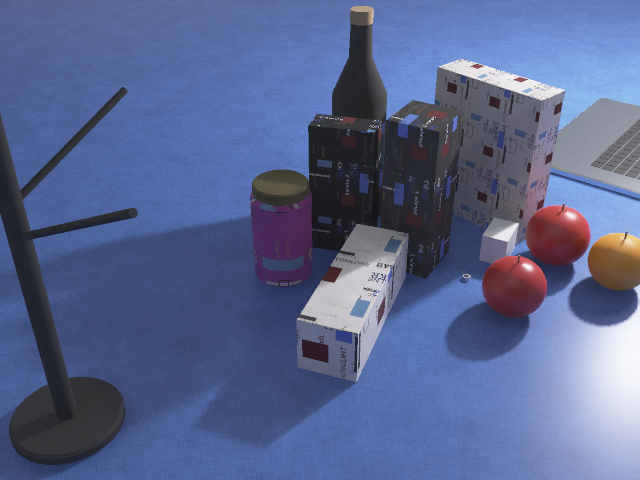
Tell me the distance from the viewpoint to the box at <421, 180>. Use mm. Roughly is fine. Say it as you would aloud.
=> eight hundred eighty-eight millimetres
What's the distance to the surface at <438, 175> from the camera position (mm)? Roughly is fine. Say it as you would aloud.
=> eight hundred eighty-four millimetres
Any idea how far the box at <421, 180> is from the block at <498, 240> (mm)? Roughly is fine. Say it as you would aloud.
=> one hundred fifty-four millimetres
